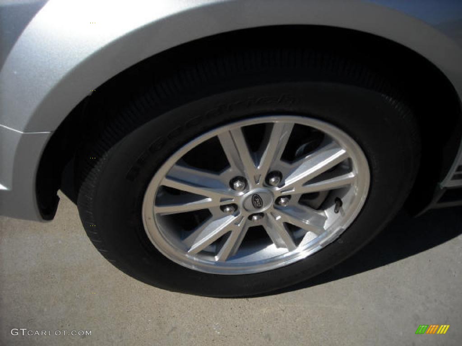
Input: Identify the larger of the tire near [226, 103] and the silver alloy wheel near [258, 206].
Output: tire
Input: Please give distance of the silver alloy wheel near [258, 206] from the car wheel near [245, 171]. Use m. Digits only.
Output: 0.10
Input: Seen from the camera, which is farther off, the tire near [226, 103] or the silver alloy wheel near [258, 206]?
Output: silver alloy wheel
Input: The car wheel near [245, 171] — real length (m)? Digits only.
Output: 0.65
Input: Figure out the length of the wheel center cap. Use m. Digits only.
Output: 0.06
